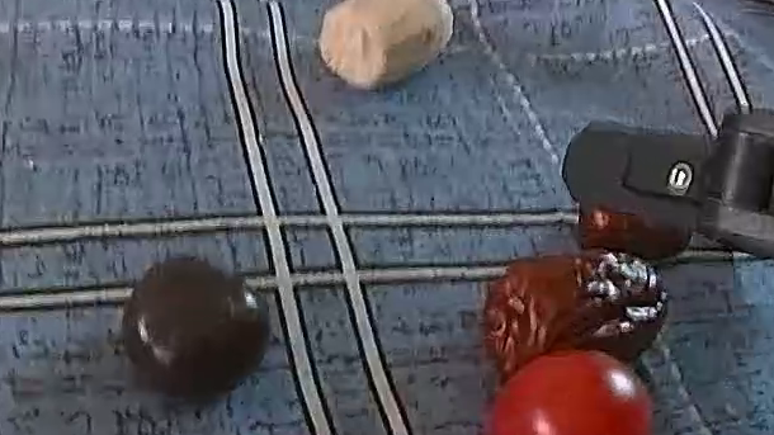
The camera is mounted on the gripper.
Reading the image line by line, starting at the top like a page of text, which of the dark round fruit at (193,329) or the cherry tomato at (567,426) comes later?
=> the cherry tomato
If someone accidentally deleted half the image and the dark round fruit at (193,329) survived, which half went, left or right?
=> right
Tapping the dark round fruit at (193,329) on its right edge sends it which way, away from the centre or toward the centre of the image?
=> away from the centre
